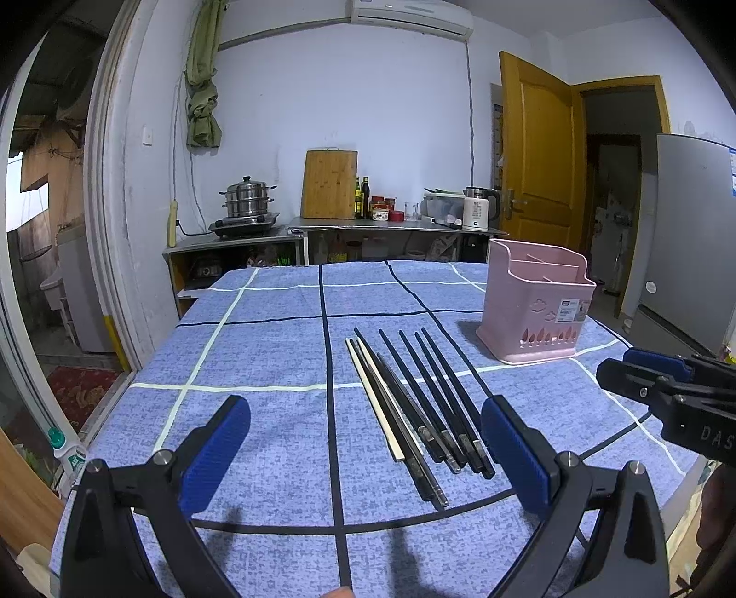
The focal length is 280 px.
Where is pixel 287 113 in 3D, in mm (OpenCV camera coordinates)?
(-467, -1238, 1359)

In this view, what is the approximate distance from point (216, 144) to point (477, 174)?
1.723m

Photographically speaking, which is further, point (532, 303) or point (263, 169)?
point (263, 169)

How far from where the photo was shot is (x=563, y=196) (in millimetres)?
1446

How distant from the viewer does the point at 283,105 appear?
133.2 centimetres

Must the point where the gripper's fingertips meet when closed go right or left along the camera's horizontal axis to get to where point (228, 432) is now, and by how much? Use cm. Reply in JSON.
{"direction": "left", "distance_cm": 4.6}

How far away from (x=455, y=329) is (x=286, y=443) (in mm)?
282

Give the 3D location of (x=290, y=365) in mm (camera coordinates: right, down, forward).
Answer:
(-83, 57, 313)

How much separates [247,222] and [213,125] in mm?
804

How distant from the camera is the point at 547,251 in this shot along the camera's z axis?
35.4 centimetres

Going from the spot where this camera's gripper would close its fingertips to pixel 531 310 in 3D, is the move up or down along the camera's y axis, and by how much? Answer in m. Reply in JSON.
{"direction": "up", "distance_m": 0.042}

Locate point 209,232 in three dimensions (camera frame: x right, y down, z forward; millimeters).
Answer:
(-943, -513, 1491)

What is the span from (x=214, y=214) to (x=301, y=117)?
0.817 meters

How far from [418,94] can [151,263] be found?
183.1 cm

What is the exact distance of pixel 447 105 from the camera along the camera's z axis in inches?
56.68

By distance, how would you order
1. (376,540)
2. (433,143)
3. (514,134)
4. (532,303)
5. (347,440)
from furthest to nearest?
(433,143)
(514,134)
(532,303)
(347,440)
(376,540)

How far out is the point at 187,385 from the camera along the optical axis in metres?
0.262

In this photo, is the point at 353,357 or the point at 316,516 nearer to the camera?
the point at 316,516

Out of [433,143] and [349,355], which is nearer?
[349,355]

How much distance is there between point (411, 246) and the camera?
174.7 centimetres

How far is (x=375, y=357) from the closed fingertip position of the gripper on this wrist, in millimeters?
201

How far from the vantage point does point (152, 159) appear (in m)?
0.893

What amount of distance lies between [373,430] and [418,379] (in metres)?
0.089

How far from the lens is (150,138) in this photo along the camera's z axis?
82.9cm

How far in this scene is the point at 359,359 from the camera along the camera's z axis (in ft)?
1.072

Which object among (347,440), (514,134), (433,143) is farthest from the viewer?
(433,143)

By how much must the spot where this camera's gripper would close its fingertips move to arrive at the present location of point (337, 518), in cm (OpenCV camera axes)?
(-1.7, 10.0, 2.3)
